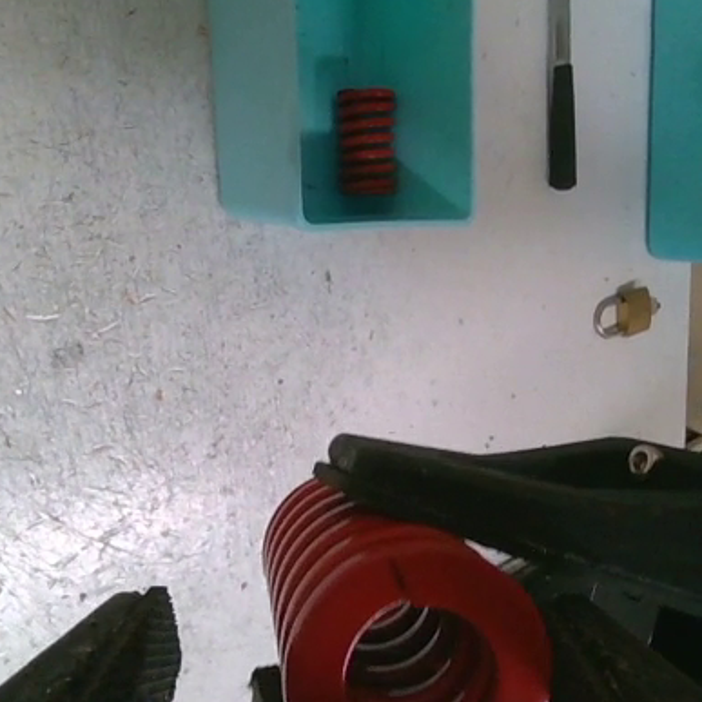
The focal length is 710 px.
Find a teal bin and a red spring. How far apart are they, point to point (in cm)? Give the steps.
Teal bin: at (316, 20), depth ~ 35.3 cm
Red spring: at (365, 111), depth ~ 35.2 cm
Difference across the image ~ 5.3 cm
Depth difference = 35.3 - 35.2 = 0.1 cm
Straight-line distance = sqrt(difference across the image**2 + depth difference**2) = sqrt(5.3**2 + 0.1**2) = 5.3 cm
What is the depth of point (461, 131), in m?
0.336
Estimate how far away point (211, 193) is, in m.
0.332
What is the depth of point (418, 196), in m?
0.356
